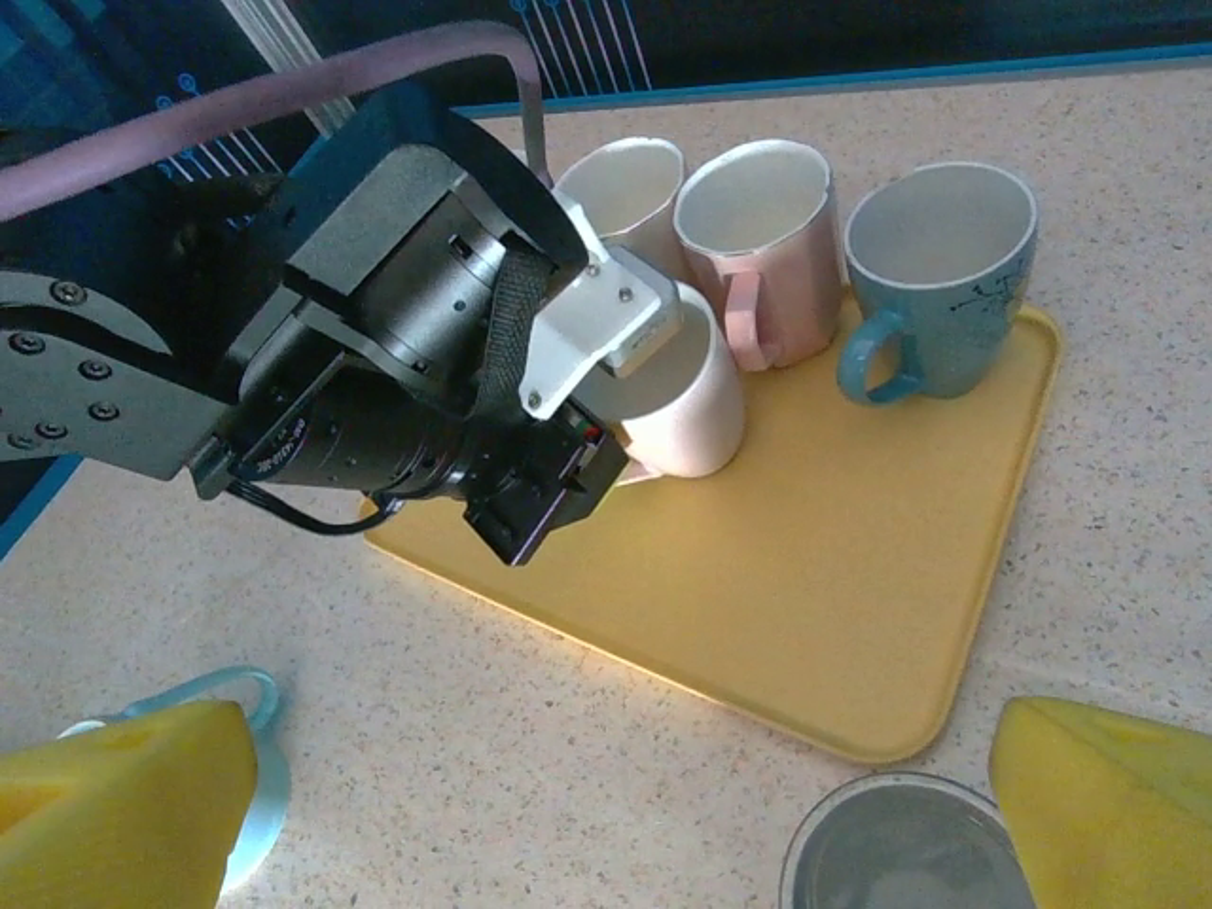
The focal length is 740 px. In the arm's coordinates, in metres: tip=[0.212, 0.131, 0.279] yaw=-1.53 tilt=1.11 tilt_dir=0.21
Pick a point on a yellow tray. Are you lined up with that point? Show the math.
Yellow tray: pixel (805, 586)
Spot straight below the gripper: (800, 880)
Offset right in the picture ≈ 0.009 m
Offset up in the picture ≈ 0.143 m
Picture right, in the arm's axes = (cos(yaw), sin(yaw)) = (cos(-1.53), sin(-1.53)) = (0.041, -0.999)
Picture up, in the arm's axes = (-sin(yaw), cos(yaw)) = (0.999, 0.041)
Move = offset right × picture right + offset up × picture up = 0.009 × (0.041, -0.999) + 0.143 × (0.999, 0.041) = (0.143, -0.003) m
New position = tip + move = (0.212, 0.131) + (0.143, -0.003) = (0.355, 0.128) m
Distance to move = √(0.143² + (-0.003)²) = 0.143 m
Lined up (within 0.02 m)? 0.143 ≥ 0.02, so no
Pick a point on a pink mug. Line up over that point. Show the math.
Pink mug: pixel (754, 213)
Spot straight below the gripper: (800, 880)
Offset right in the picture ≈ 0.024 m, ignoring height (the point only appears left of the landing spot because of the viewpoint)
Offset up in the picture ≈ 0.311 m
Picture right, in the arm's axes = (cos(yaw), sin(yaw)) = (cos(-1.53), sin(-1.53)) = (0.041, -0.999)
Picture up, in the arm's axes = (-sin(yaw), cos(yaw)) = (0.999, 0.041)
Move = offset right × picture right + offset up × picture up = 0.024 × (0.041, -0.999) + 0.311 × (0.999, 0.041) = (0.312, -0.011) m
New position = tip + move = (0.212, 0.131) + (0.312, -0.011) = (0.524, 0.120) m
Distance to move = √(0.312² + (-0.011)²) = 0.312 m
Already lined up (within 0.02 m)? 0.312 ≥ 0.02, so no
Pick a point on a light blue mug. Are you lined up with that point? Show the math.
Light blue mug: pixel (940, 245)
Spot straight below the gripper: (800, 880)
Offset right in the picture ≈ 0.105 m
Offset up in the picture ≈ 0.265 m
Picture right, in the arm's axes = (cos(yaw), sin(yaw)) = (cos(-1.53), sin(-1.53)) = (0.041, -0.999)
Picture up, in the arm's axes = (-sin(yaw), cos(yaw)) = (0.999, 0.041)
Move = offset right × picture right + offset up × picture up = 0.105 × (0.041, -0.999) + 0.265 × (0.999, 0.041) = (0.269, -0.094) m
New position = tip + move = (0.212, 0.131) + (0.269, -0.094) = (0.481, 0.037) m
Distance to move = √(0.269² + (-0.094)²) = 0.285 m
Lined up (within 0.02 m)? 0.285 ≥ 0.02, so no
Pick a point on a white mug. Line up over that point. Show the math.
White mug: pixel (678, 408)
Spot straight below the gripper: (800, 880)
Offset right in the picture ≈ -0.030 m
Offset up in the picture ≈ 0.201 m
Picture right, in the arm's axes = (cos(yaw), sin(yaw)) = (cos(-1.53), sin(-1.53)) = (0.041, -0.999)
Picture up, in the arm's axes = (-sin(yaw), cos(yaw)) = (0.999, 0.041)
Move = offset right × picture right + offset up × picture up = -0.030 × (0.041, -0.999) + 0.201 × (0.999, 0.041) = (0.200, 0.038) m
New position = tip + move = (0.212, 0.131) + (0.200, 0.038) = (0.412, 0.169) m
Distance to move = √(0.200² + 0.038²) = 0.204 m
Already lined up (within 0.02 m)? 0.204 ≥ 0.02, so no
